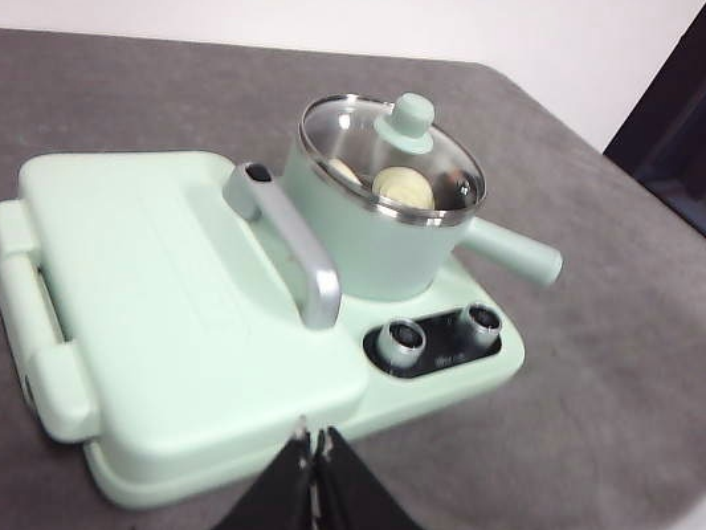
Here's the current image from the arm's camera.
The physical width of the knob located at x=402, y=339 comes out to 37mm.
